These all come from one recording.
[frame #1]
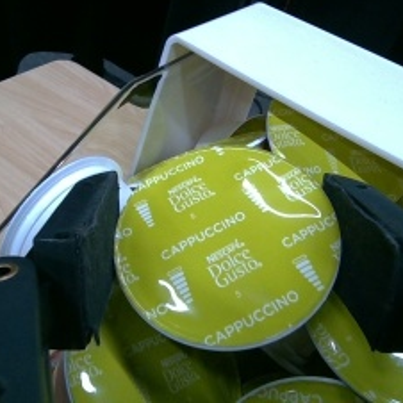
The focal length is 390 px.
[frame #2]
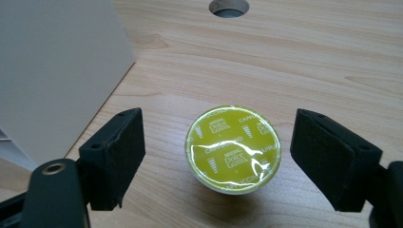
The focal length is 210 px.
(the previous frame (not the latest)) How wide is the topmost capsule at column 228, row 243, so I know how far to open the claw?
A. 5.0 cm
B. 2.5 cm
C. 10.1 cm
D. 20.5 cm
A.
